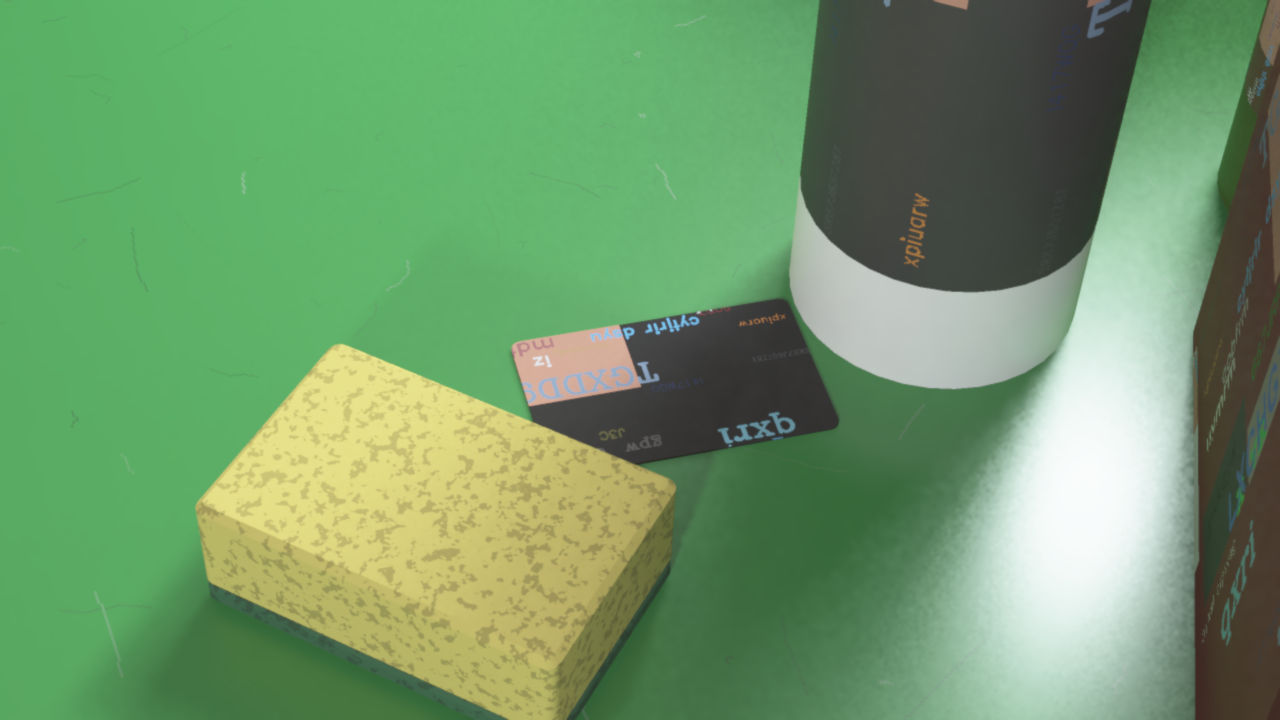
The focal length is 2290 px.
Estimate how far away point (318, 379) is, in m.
0.614
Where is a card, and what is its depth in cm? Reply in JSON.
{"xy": [678, 383], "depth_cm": 66.8}
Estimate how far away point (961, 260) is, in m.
0.633
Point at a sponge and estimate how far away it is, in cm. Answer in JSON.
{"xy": [438, 540], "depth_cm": 57.7}
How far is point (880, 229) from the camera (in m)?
0.635
